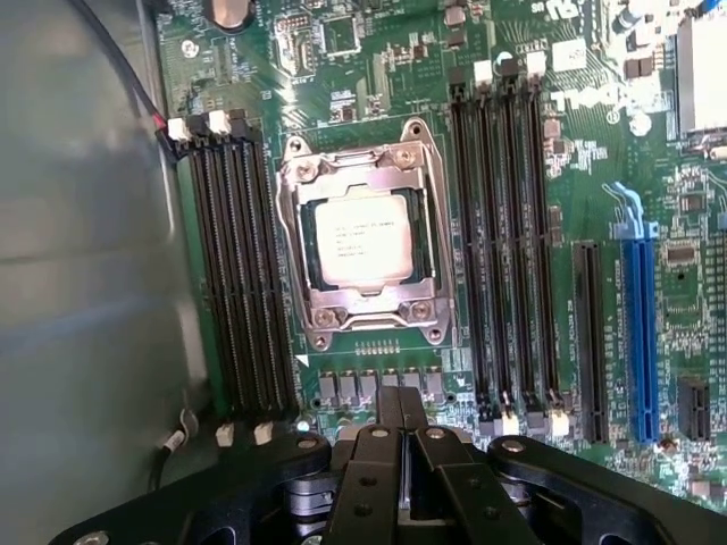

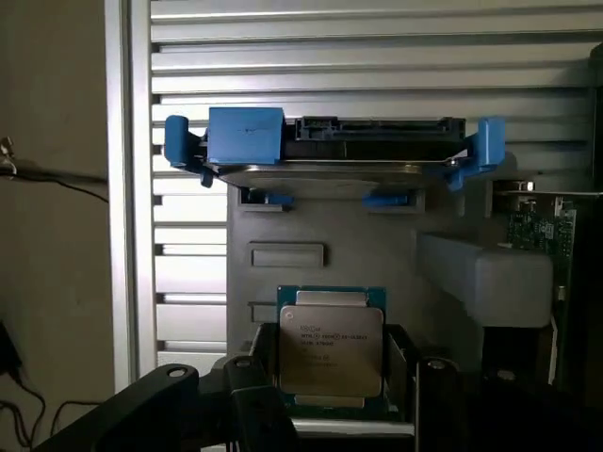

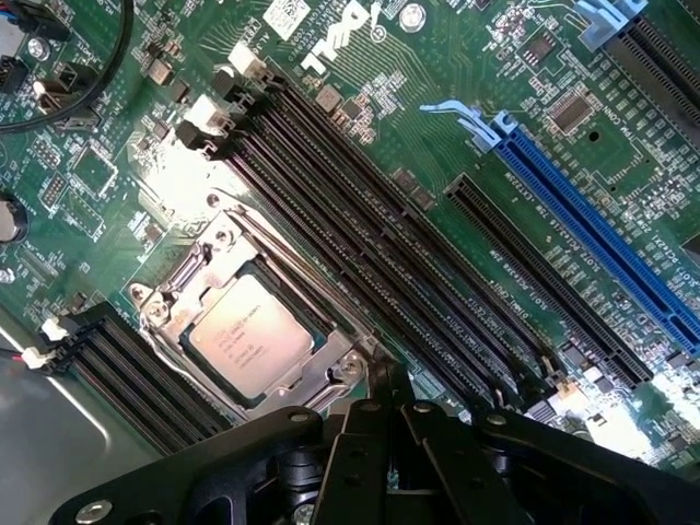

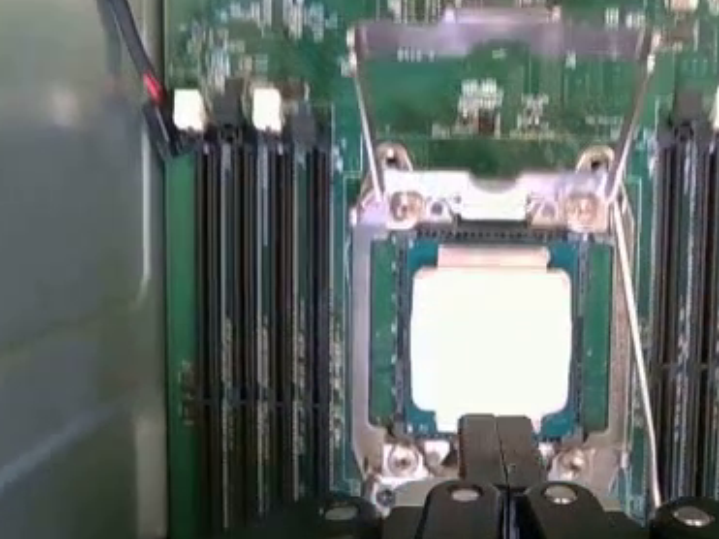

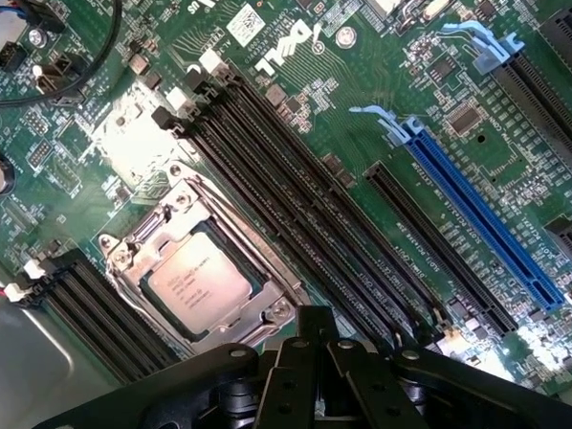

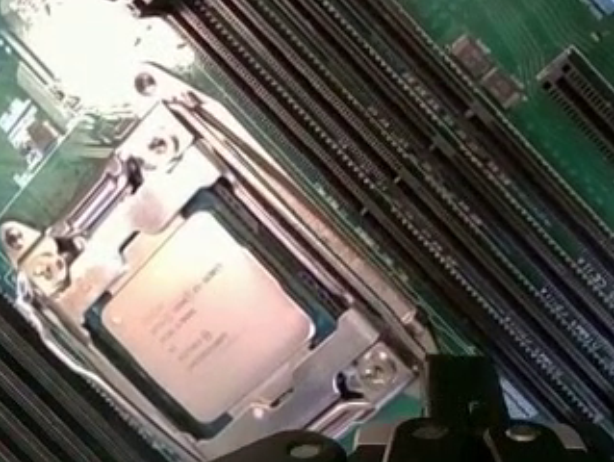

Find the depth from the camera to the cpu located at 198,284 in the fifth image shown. 17.9 cm
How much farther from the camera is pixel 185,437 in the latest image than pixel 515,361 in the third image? 4.4 cm
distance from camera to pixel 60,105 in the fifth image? 16.9 cm
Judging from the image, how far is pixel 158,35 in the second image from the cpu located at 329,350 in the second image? 27.6 cm
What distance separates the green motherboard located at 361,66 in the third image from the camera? 14.0 cm
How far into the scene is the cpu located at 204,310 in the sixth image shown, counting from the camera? 17.7 cm
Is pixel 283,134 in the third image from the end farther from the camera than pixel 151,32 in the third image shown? yes
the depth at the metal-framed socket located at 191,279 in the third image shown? 16.9 cm
